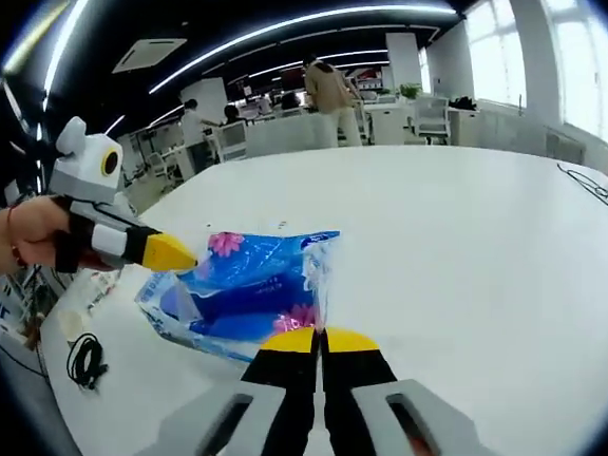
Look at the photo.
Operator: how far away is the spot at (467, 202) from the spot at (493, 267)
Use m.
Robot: approx. 0.197 m
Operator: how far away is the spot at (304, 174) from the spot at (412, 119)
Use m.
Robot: approx. 2.662 m
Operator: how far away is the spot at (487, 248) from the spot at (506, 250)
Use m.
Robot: approx. 0.037 m
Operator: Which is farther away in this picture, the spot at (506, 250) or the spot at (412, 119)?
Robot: the spot at (412, 119)
